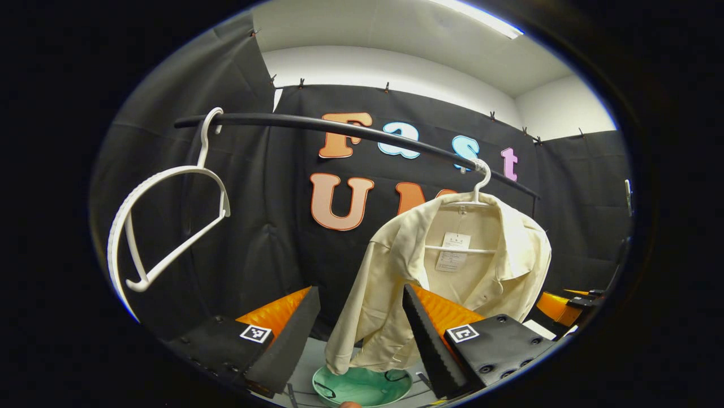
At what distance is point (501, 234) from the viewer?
0.764 feet

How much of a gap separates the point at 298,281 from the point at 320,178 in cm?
76.6

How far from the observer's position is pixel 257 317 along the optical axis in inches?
2.98

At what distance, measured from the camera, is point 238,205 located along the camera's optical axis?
28.27 inches

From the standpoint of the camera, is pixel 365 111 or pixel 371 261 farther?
pixel 365 111

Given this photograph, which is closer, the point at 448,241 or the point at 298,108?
the point at 448,241

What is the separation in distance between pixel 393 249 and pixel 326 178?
68.4 centimetres

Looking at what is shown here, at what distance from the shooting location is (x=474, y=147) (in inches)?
35.20

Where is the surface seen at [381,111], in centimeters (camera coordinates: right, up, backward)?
(12.0, 65.8, -96.6)

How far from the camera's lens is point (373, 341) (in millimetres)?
348

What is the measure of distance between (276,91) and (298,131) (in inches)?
20.45

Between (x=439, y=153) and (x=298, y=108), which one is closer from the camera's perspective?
(x=439, y=153)

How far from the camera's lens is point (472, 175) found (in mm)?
878

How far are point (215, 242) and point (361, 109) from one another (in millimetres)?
1131

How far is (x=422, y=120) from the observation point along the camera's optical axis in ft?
3.044

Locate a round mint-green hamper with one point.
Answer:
[362, 387]

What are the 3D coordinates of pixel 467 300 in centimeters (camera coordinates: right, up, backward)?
(20.8, -21.1, -26.6)

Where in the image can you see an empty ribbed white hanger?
(163, 227)

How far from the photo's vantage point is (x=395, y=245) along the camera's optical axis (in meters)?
0.338

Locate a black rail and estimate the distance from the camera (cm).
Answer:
(350, 131), 22.0 cm
